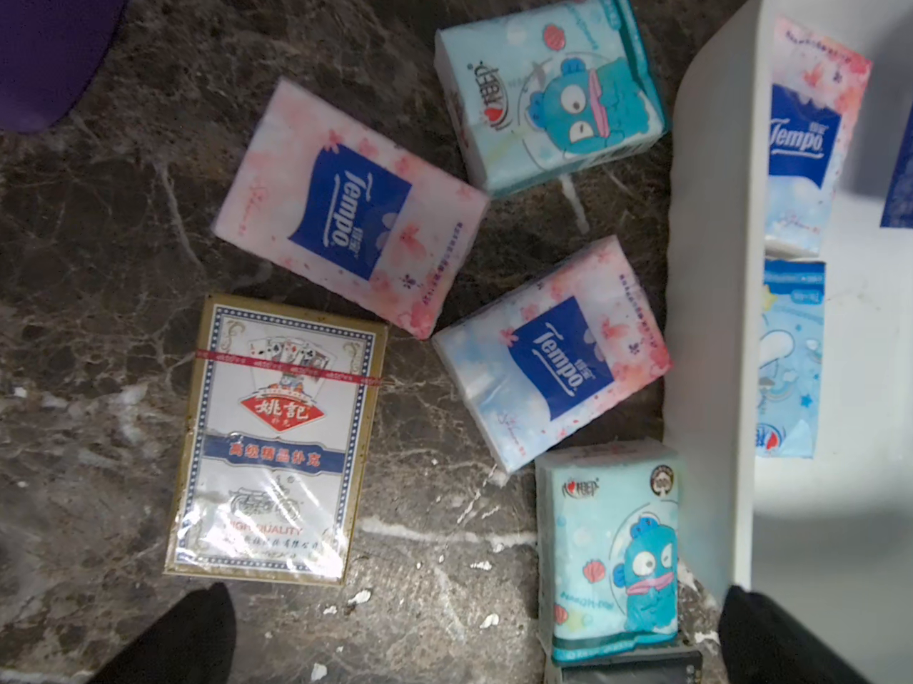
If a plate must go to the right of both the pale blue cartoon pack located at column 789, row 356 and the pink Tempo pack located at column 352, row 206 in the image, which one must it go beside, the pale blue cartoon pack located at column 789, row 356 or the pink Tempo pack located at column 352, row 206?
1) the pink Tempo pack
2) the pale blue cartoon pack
2)
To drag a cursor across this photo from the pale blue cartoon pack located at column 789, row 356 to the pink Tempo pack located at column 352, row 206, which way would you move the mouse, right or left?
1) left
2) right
1)
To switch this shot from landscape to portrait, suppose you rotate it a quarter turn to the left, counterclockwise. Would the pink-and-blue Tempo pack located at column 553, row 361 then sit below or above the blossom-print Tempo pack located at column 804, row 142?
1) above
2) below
2)
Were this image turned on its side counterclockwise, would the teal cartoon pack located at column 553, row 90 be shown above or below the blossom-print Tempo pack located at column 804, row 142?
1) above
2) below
2)
